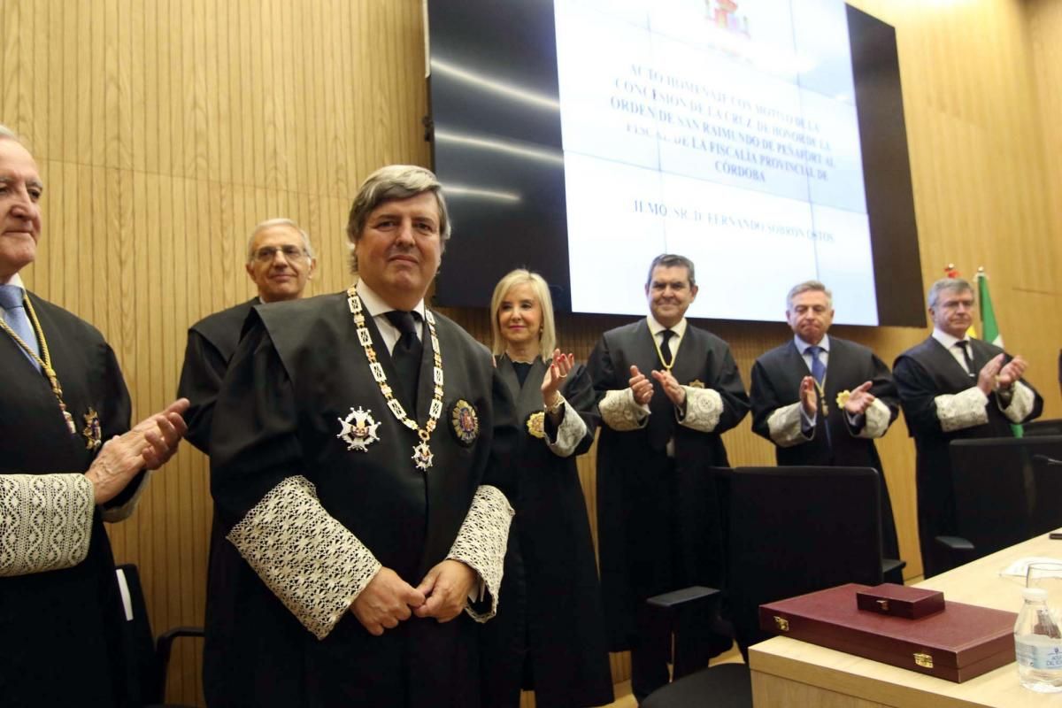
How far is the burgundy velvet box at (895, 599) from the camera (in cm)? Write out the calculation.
Edge pixels: (856, 594), (944, 609)
Real span ~ 14.9 cm
Span in pixels = sqrt((944 - 856)**2 + (609 - 594)**2) = 89 px
Focal length ~ 750 px
Distance from the camera = focal length * real span / span in pixels = 750 * 14.9 / 89 = 125.6 cm
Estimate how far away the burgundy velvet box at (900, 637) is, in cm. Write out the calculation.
Edge pixels: (780, 600), (1014, 662)
Real span ~ 37.4 cm
Span in pixels = sqrt((1014 - 780)**2 + (662 - 600)**2) = 242 px
Distance from the camera = focal length * real span / span in pixels = 750 * 37.4 / 242 = 115.9 cm
